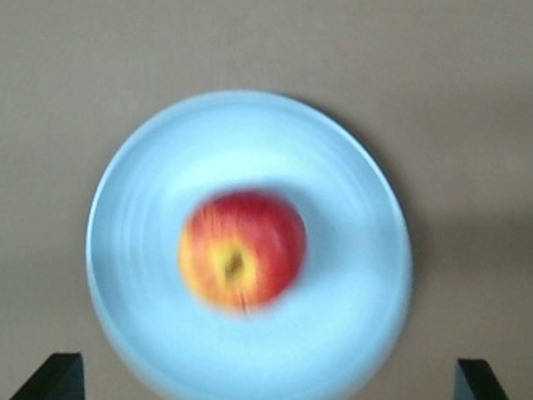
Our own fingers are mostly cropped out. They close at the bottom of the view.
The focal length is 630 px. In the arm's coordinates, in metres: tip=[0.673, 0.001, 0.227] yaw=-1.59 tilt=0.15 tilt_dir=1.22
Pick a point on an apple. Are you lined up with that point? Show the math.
Apple: at (242, 250)
Spot straight below the gripper: (344, 243)
Error right in the image ≈ -0.050 m
Error up in the image ≈ 0.007 m
Image right, in the arm's axes = (cos(yaw), sin(yaw)) = (cos(-1.59), sin(-1.59)) = (-0.019, -1.000)
Image up, in the arm's axes = (-sin(yaw), cos(yaw)) = (1.000, -0.019)
Move = error right × image right + error up × image up = -0.050 × (-0.019, -1.000) + 0.007 × (1.000, -0.019) = (0.008, 0.050) m
Goal = tip + move = (0.673, 0.001) + (0.008, 0.050) = (0.681, 0.051) m
Distance to move = √(0.008² + 0.050²) = 0.051 m
Lined up (within 0.02 m)? 0.051 ≥ 0.02, so no
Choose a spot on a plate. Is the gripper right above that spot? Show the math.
Plate: at (256, 370)
Spot straight below the gripper: (344, 243)
Error right in the image ≈ -0.056 m
Error up in the image ≈ -0.081 m
Image right, in the arm's axes = (cos(yaw), sin(yaw)) = (cos(-1.59), sin(-1.59)) = (-0.019, -1.000)
Image up, in the arm's axes = (-sin(yaw), cos(yaw)) = (1.000, -0.019)
Move = error right × image right + error up × image up = -0.056 × (-0.019, -1.000) + (-0.081) × (1.000, -0.019) = (-0.080, 0.058) m
Goal = tip + move = (0.673, 0.001) + (-0.080, 0.058) = (0.593, 0.059) m
Distance to move = √((-0.080)² + 0.058²) = 0.099 m
Lined up (within 0.02 m)? 0.099 ≥ 0.02, so no
